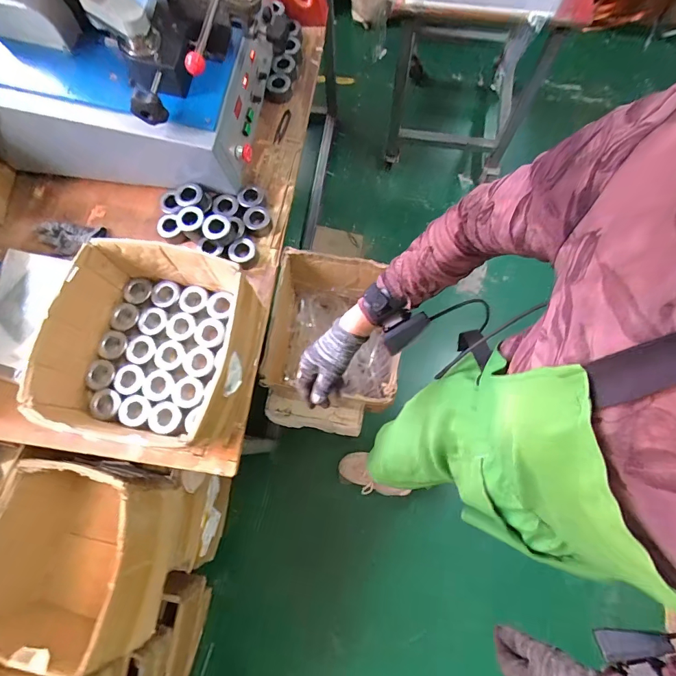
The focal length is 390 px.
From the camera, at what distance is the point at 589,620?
4.128 ft

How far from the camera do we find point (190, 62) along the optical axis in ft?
2.097

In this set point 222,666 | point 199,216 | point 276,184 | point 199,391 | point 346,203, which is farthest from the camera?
point 346,203

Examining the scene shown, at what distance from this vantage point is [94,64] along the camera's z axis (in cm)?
81.9

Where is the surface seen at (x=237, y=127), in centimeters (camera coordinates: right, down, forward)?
(-22.5, -47.0, 86.9)

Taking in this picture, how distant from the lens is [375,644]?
125.8 centimetres

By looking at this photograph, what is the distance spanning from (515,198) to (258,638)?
61.80 inches

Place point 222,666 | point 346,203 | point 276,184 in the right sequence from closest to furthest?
1. point 276,184
2. point 222,666
3. point 346,203

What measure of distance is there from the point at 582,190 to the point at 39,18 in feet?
3.201

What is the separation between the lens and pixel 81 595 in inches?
35.83

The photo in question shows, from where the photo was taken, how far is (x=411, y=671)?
4.126ft

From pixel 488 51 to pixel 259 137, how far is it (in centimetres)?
117.9

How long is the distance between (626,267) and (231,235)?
76.5 cm

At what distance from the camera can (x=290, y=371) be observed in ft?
3.601

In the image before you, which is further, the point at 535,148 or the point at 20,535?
the point at 535,148

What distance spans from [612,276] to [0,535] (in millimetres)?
1154

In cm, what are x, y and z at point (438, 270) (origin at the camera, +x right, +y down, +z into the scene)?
(12.3, -8.3, 47.6)

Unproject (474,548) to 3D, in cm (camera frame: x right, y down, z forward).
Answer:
(47.5, 73.2, 134.9)

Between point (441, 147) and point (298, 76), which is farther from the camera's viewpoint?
point (441, 147)

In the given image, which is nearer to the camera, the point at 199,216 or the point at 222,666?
the point at 199,216

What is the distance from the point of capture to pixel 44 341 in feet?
2.246

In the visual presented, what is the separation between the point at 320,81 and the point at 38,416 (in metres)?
1.595

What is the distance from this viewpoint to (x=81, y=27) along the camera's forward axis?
75.8cm
